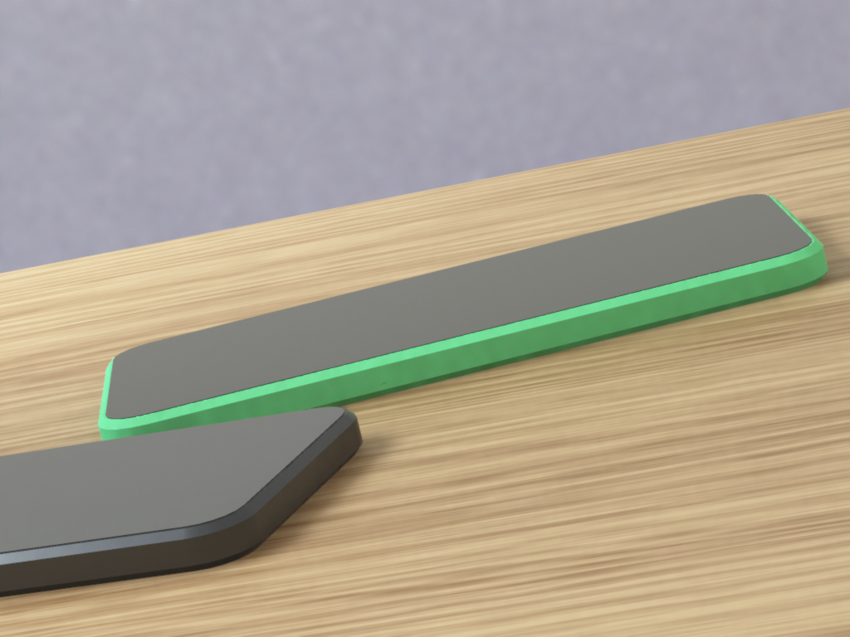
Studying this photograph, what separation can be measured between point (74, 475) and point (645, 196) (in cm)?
22.2

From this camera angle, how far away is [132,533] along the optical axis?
584 mm

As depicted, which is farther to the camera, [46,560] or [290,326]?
[290,326]

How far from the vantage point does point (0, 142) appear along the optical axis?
13.859ft

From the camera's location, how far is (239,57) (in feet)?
14.213

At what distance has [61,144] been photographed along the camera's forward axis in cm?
425.5

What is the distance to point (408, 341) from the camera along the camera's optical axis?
680 millimetres

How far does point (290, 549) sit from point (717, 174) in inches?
10.49

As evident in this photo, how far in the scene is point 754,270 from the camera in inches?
26.51

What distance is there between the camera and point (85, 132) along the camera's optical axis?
4.265m

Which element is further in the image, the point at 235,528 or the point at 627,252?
the point at 627,252

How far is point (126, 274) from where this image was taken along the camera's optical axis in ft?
2.883

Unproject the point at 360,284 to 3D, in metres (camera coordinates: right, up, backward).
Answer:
(-0.015, 0.008, -0.791)

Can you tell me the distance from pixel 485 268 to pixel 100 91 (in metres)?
3.571

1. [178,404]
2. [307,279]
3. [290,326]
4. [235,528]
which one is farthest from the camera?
[307,279]

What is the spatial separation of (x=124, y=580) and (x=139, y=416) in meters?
0.091

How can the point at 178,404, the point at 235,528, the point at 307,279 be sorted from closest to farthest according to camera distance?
the point at 235,528, the point at 178,404, the point at 307,279

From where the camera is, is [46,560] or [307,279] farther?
[307,279]

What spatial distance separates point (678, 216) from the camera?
29.01 inches

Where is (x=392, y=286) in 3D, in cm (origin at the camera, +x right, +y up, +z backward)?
(-0.7, 0.7, -73.8)

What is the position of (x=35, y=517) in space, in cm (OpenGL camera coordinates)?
(-7.2, -3.7, -61.1)

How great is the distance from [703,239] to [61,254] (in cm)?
360.3

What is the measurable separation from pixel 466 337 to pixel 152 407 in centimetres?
6.6
